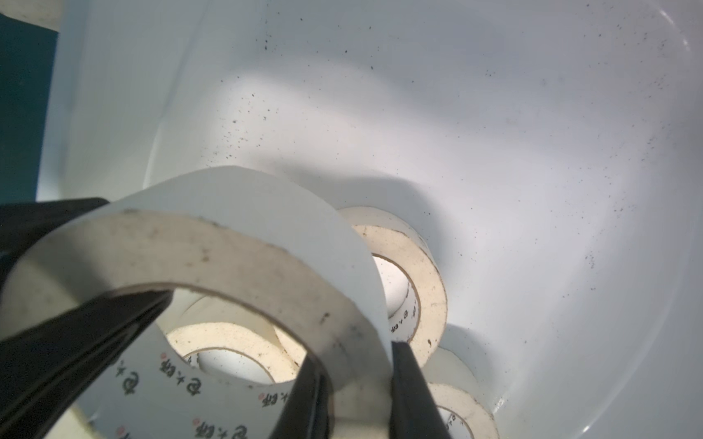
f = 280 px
1. Range to point (x=527, y=242)? Give it in inches. Tell me briefly.
I'd say 8.1 in.
2. Range to point (x=105, y=307)? Give it in inches. Tell me briefly.
I'd say 2.6 in.
3. Range to point (x=548, y=344)? Give it in inches. Tell me briefly.
I'd say 8.9 in.
4. Range to point (x=498, y=54)? Give it in inches. Tell me briefly.
I'd say 6.8 in.
